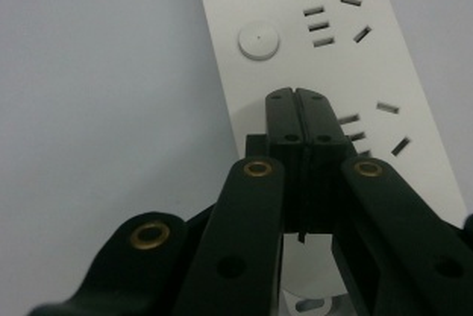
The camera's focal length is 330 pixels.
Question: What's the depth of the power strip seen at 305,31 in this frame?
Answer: The range from the camera to the power strip seen at 305,31 is 0.123 metres.

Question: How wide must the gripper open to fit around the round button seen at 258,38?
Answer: The real width of the round button seen at 258,38 is roughly 0.015 metres.

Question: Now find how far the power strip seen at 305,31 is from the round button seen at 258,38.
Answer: A straight line from the round button seen at 258,38 to the power strip seen at 305,31 would be 0.018 metres long.

